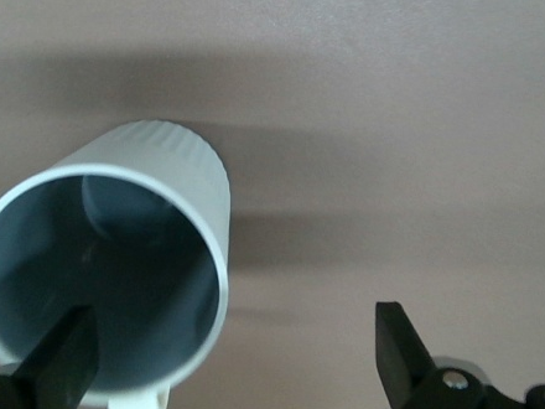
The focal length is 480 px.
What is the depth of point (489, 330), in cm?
26.9
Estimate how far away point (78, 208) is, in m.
0.233
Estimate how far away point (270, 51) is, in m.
0.231
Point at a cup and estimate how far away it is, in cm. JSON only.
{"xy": [118, 229], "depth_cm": 24.2}
